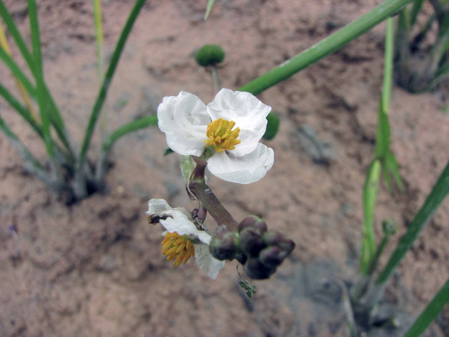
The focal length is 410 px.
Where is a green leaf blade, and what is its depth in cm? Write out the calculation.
Pixel: (369, 214)
Edge pixels: (364, 272), (375, 159)
Size in the image = √((375 − 364)² + (272 − 159)²) = 114 px
Actual size ≈ 5.8 cm
Distance = focal length × actual size / size in the image = 410 × 5.8 / 114 = 20.9 cm
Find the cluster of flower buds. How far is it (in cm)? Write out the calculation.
Pixel: (251, 247)
Edge pixels: (212, 238), (288, 254)
Size in the image = √((288 − 212)² + (254 − 238)²) = 78 px
Actual size ≈ 1.8 cm
Distance = focal length × actual size / size in the image = 410 × 1.8 / 78 = 9.5 cm
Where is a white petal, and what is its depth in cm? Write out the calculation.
Pixel: (241, 116)
Edge pixels: (222, 89), (258, 140)
Size in the image = √((258 − 222)² + (140 − 89)²) = 62 px
Actual size ≈ 2.0 cm
Distance = focal length × actual size / size in the image = 410 × 2.0 / 62 = 13.2 cm
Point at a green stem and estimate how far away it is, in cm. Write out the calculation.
Pixel: (388, 65)
Edge pixels: (385, 113), (390, 17)
Size in the image = √((390 − 385)² + (113 − 17)²) = 96 px
Actual size ≈ 5.5 cm
Distance = focal length × actual size / size in the image = 410 × 5.5 / 96 = 23.5 cm
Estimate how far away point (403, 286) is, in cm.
23.0
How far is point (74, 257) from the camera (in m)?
0.216
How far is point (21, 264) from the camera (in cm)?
21.1
